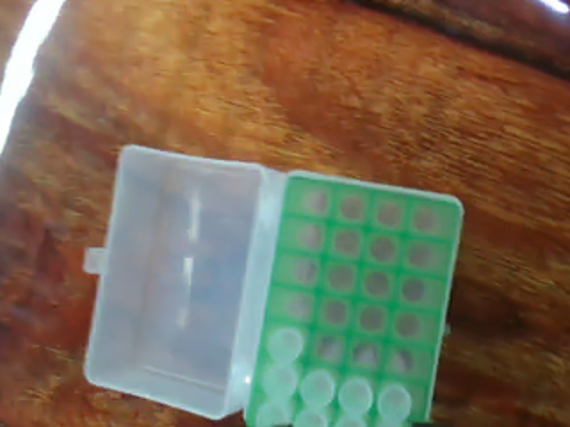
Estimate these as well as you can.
Input: With the gripper opened to 200 millimetres, will the shorter green-topped box at (271,303) fit between the fingers? Return a boolean.
Output: True
